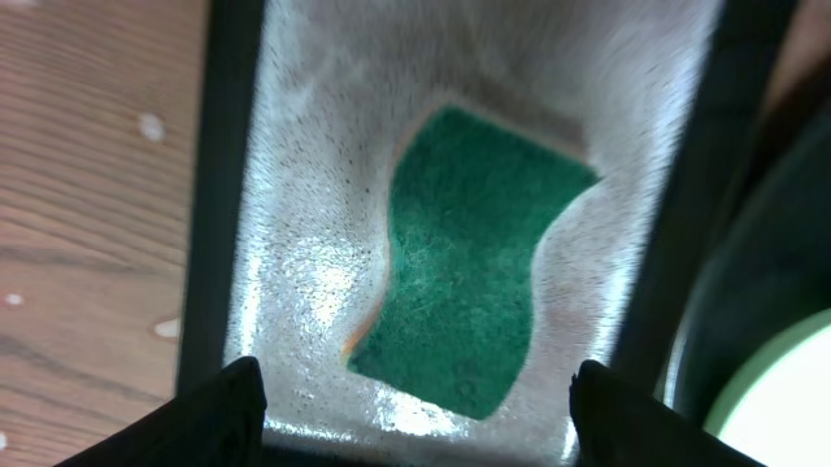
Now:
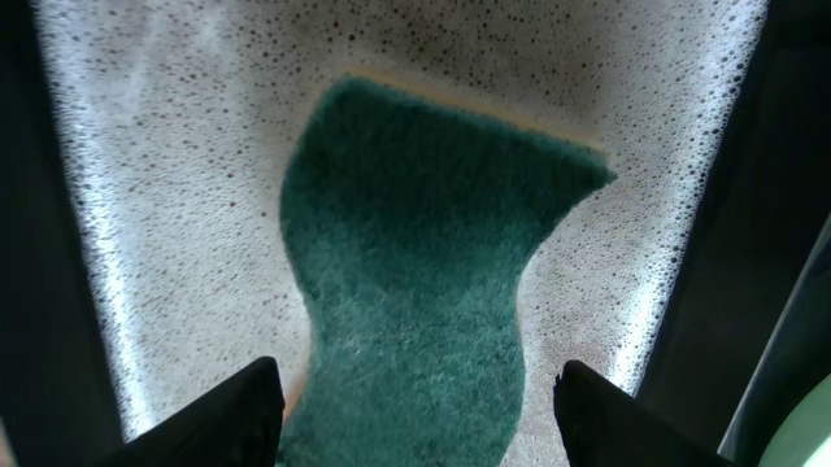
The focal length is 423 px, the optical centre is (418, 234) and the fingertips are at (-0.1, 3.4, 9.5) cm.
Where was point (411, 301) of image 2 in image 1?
[468, 248]
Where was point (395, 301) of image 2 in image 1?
[457, 248]
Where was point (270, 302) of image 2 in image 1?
[357, 255]
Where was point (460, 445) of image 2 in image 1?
[485, 368]
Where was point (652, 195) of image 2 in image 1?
[625, 206]
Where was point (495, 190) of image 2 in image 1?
[528, 181]
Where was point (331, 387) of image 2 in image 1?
[400, 313]
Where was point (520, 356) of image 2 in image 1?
[531, 306]
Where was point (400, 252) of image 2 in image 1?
[467, 214]
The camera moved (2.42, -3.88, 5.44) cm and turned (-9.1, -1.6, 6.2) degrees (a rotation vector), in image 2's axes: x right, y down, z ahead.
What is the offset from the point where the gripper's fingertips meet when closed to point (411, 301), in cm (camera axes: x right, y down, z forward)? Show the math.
In image 1: (468, 248)
Lens distortion: small
With the camera's turn undone = (468, 248) rotated by (9.1, 1.6, -6.2) degrees = (478, 174)
Disparity in y = 174 − 301 = -127 px
Pixels from centre = 174 − 234 = -60 px
Depth = (focal length × move down − pixels from centre × move ahead) ÷ disparity = (423 × (-3.88) − (-60) × 5.44) ÷ (-127) = (-1641.24 − (-326.4)) ÷ (-127) = -1314.84 ÷ (-127) = 10.4 cm
Right of the camera = (x − centre x) × depth ÷ focal length = (411 − 418) × 10.4 ÷ 423 = -0.2 cm
Down from the camera = (y − centre y) × depth ÷ focal length = (301 − 234) × 10.4 ÷ 423 = 1.6 cm
Offset = (right, down, depth) − fingertips = (-0.2, 1.6, 10.4) − (-0.1, 3.4, 9.5) = (-0.1, -1.8, 0.9) cm
Between the fingers? maybe
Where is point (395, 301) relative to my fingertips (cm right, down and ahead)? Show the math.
In image 1: (457, 248)
Lens distortion: small
With the camera's turn undone = (457, 248) rotated by (9.1, 1.6, -6.2) degrees = (467, 176)
Disparity in y = 176 − 301 = -125 px
Pixels from centre = 176 − 234 = -58 px
Depth = (focal length × move down − pixels from centre × move ahead) ÷ disparity = (423 × (-3.88) − (-58) × 5.44) ÷ (-125) = (-1641.24 − (-315.52)) ÷ (-125) = -1325.72 ÷ (-125) = 10.6 cm
Right of the camera = (x − centre x) × depth ÷ focal length = (395 − 418) × 10.6 ÷ 423 = -0.6 cm
Down from the camera = (y − centre y) × depth ÷ focal length = (301 − 234) × 10.6 ÷ 423 = 1.7 cm
Offset = (right, down, depth) − fingertips = (-0.6, 1.7, 10.6) − (-0.1, 3.4, 9.5) = (-0.5, -1.7, 1.1) cm
Between the fingers? no
